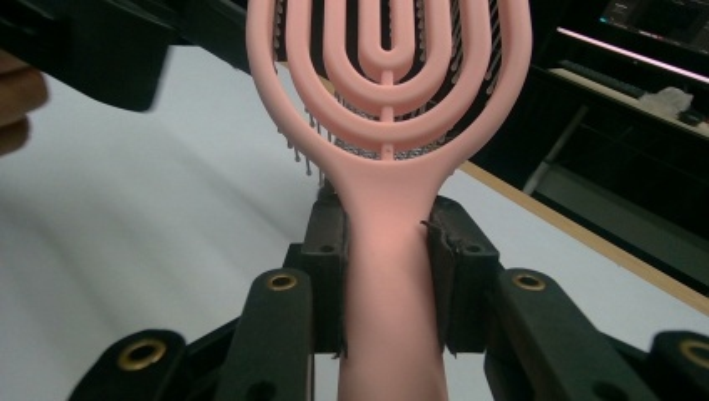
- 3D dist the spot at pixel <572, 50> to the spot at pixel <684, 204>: 0.741 m
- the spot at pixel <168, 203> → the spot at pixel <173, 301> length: 0.085 m
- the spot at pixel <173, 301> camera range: 0.192 m
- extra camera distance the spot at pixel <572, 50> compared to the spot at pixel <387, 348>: 1.307 m
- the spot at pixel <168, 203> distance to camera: 0.250 m
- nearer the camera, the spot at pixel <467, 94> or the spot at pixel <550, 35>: the spot at pixel <467, 94>
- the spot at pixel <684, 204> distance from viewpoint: 1.404 m
